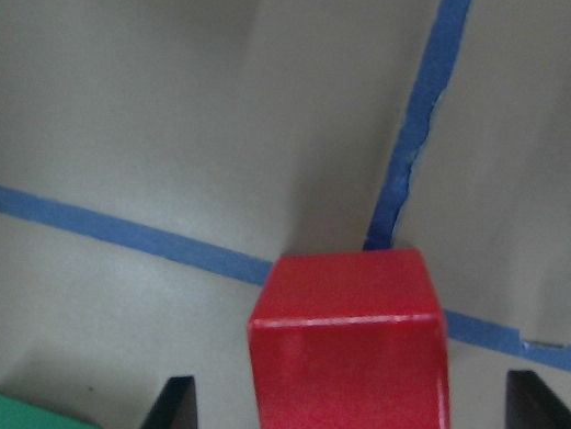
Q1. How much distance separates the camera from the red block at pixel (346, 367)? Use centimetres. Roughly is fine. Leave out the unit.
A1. 13

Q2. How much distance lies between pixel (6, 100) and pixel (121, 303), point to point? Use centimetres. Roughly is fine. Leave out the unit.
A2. 8

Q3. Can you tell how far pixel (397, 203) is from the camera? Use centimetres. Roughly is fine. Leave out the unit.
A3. 16

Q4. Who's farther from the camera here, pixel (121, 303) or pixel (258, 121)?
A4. pixel (121, 303)

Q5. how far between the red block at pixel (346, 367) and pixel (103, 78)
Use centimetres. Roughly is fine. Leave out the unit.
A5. 12

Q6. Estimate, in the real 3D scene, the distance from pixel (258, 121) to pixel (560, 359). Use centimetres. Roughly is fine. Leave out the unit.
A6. 13

